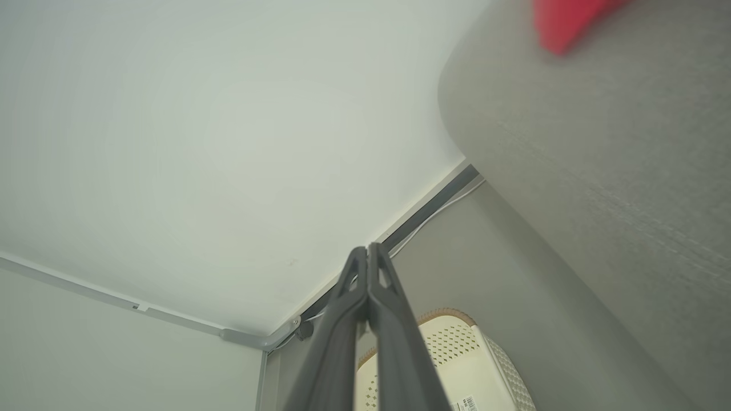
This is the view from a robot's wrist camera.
[request] Pixel (366, 223): how much farther than pixel (519, 169)? (Unit: mm) A rough figure will do. Just the number.
[reply] 564
[request] From the camera, how far is pixel (594, 175)? (Unit: mm) A rough figure will do. Just the number.
[reply] 182
[request] Out of pixel (189, 346) and pixel (526, 73), which is closer in?
[reply] pixel (526, 73)
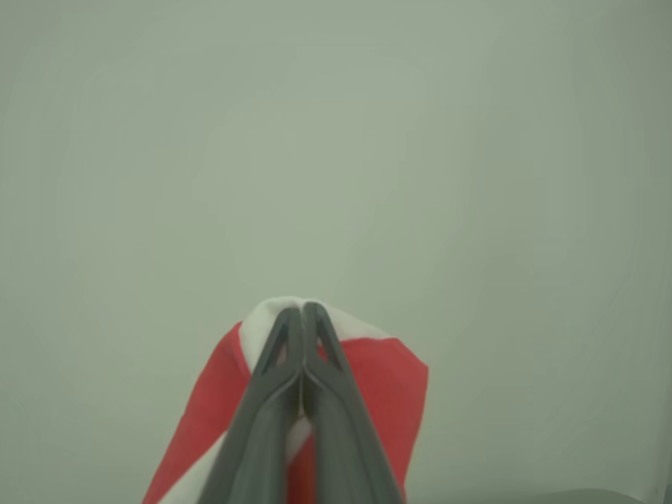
[request] From the camera, how far is pixel (528, 342)? (Unit: mm) A rough figure will do. Just the number.
[reply] 737
[request] Out of pixel (175, 21) and pixel (624, 10), which is closer in?
[reply] pixel (175, 21)
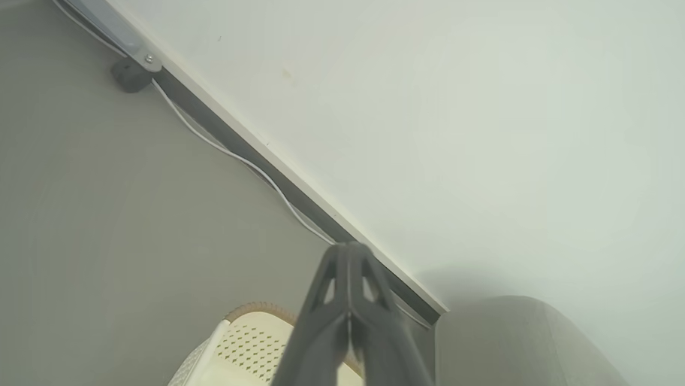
[request] From the camera, how far is pixel (680, 163)? (Unit: mm) A rough figure will do. Just the number.
[reply] 612
[request] Out of pixel (643, 97) and pixel (41, 262), which is closer in?
[reply] pixel (41, 262)
